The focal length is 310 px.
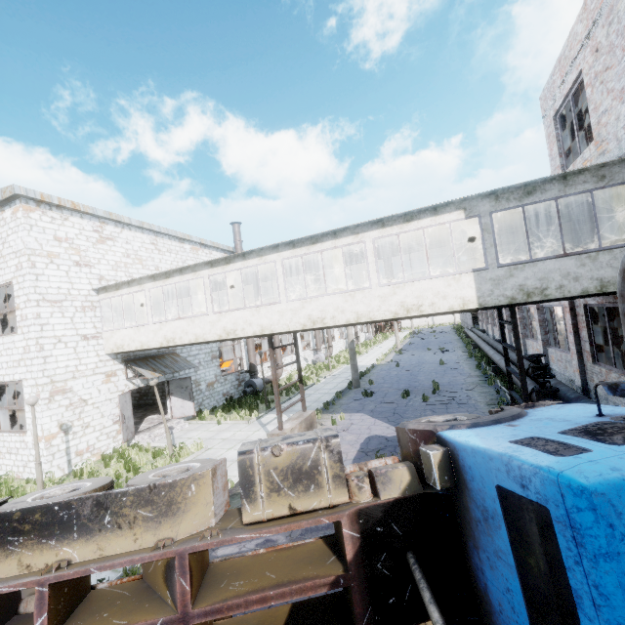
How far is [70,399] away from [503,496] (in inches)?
607

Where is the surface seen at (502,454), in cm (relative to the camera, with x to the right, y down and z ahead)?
(179, 134, 294)

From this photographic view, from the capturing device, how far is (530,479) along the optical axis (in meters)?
2.61

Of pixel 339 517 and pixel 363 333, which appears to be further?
pixel 363 333

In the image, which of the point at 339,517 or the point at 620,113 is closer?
the point at 339,517

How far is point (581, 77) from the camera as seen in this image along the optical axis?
952cm

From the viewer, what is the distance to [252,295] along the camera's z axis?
86.7ft

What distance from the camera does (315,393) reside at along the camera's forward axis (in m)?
21.0

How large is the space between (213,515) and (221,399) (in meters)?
18.1

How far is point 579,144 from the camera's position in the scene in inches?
404

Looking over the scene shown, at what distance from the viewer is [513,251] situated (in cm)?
2016

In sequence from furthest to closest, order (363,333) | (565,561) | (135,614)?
(363,333), (135,614), (565,561)

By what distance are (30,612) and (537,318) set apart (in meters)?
20.0

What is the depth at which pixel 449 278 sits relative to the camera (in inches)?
348

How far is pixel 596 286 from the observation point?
24.9 feet

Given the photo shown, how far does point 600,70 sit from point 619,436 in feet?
33.2

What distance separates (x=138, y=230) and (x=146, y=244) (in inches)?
32.0

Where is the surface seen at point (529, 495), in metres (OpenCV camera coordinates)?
(1.83, 1.55, 2.64)

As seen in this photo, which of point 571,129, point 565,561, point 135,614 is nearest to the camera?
point 565,561

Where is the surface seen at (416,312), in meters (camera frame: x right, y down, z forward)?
(3.06, 0.01, 9.19)

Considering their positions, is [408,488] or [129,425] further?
[129,425]

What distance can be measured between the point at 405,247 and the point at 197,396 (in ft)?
49.1

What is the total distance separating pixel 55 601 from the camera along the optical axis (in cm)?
349
